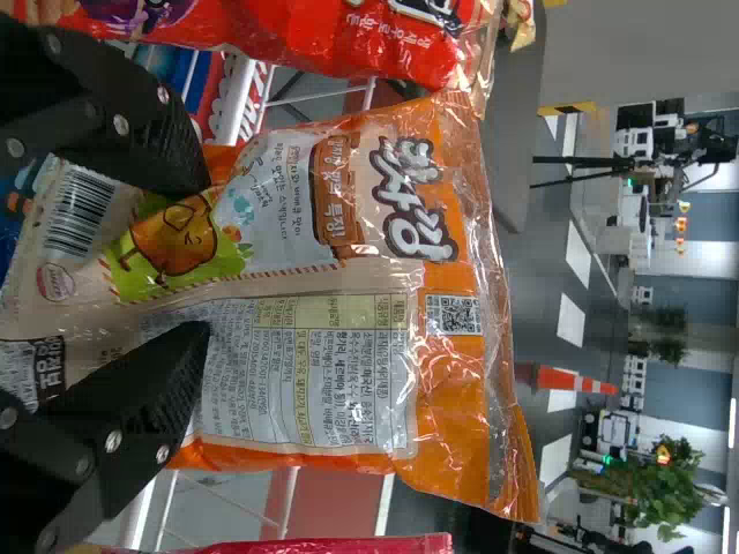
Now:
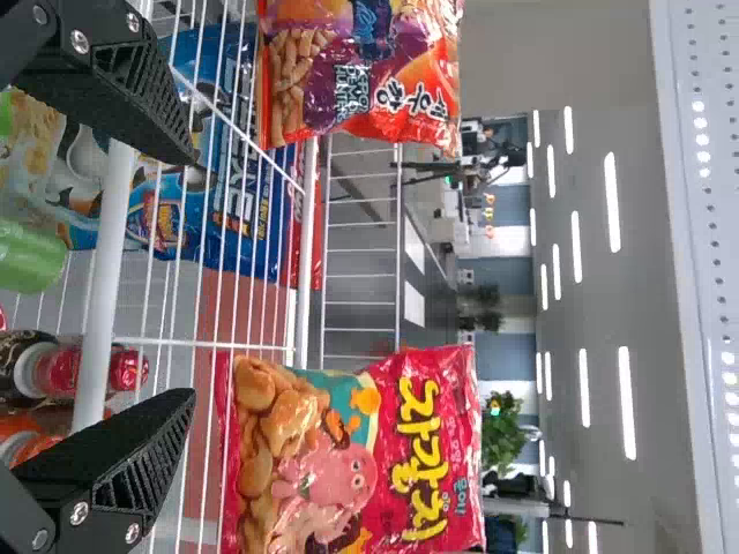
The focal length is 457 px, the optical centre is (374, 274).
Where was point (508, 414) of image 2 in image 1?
[681, 467]
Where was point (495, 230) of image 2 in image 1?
[689, 244]
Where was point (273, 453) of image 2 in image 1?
out of view
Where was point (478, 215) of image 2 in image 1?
[667, 225]
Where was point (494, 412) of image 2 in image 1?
[662, 460]
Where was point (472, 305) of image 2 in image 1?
[647, 328]
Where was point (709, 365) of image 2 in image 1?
out of view
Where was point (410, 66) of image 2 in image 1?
out of view
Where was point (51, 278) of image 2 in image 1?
out of view
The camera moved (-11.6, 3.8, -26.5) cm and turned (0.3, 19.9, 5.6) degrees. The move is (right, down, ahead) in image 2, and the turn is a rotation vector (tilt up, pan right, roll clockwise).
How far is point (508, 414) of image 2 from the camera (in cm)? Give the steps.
Same point in image 1: (681, 467)
Lens distortion: small
Without the rotation = (681, 467) rotated by (-0.3, -19.9, -5.6) degrees = (502, 421)
Shift in y = 421 - 414 = 7 px, too small to triangulate
Estimated depth ≈ 698.4 cm
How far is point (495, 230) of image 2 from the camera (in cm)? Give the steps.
Same point in image 1: (689, 244)
Lens distortion: small
Without the rotation = (689, 244) rotated by (-0.3, -19.9, -5.6) degrees = (490, 232)
Shift in x = 490 - 495 = -5 px, too small to triangulate
Estimated depth ≈ 772.6 cm
